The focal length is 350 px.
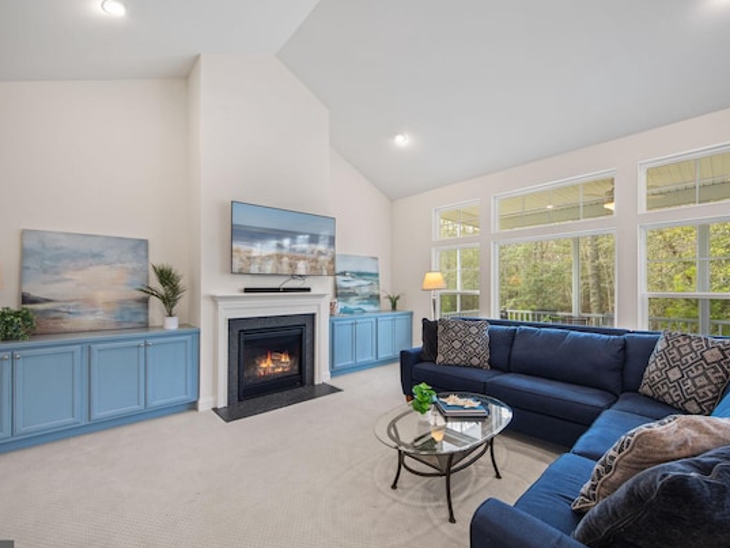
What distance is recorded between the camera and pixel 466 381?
3126 mm

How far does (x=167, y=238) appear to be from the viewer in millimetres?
3744

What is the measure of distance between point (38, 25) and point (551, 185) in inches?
202

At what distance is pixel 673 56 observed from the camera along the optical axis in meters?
2.97

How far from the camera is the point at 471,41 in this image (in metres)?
3.30

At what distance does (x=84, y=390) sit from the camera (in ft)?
9.19

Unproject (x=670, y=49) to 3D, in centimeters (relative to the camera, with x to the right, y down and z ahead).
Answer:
(243, -178, 292)

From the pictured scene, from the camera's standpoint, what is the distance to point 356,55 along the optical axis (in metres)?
3.75

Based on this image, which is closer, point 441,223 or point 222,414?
point 222,414

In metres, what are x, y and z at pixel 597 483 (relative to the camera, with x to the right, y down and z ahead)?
(0.78, 0.71, 1.20)

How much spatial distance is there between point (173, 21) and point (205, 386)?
3292mm

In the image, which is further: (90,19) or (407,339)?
(407,339)

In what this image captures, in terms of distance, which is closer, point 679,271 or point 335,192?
point 679,271

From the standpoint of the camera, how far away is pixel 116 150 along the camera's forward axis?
3.49 m

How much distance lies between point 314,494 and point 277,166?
336cm

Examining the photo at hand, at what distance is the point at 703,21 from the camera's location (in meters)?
2.69

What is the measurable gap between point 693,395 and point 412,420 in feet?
5.74

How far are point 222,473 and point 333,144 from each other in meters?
4.45

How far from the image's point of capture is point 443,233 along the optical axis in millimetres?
5669

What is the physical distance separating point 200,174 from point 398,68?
2.34 m

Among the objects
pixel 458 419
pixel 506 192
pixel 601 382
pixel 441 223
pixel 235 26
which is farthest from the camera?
pixel 441 223

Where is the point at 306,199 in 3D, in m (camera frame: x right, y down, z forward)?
(-0.74, -0.93, 4.39)

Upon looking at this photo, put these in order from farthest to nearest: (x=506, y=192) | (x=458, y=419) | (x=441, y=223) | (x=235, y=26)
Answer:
(x=441, y=223) > (x=506, y=192) > (x=235, y=26) > (x=458, y=419)
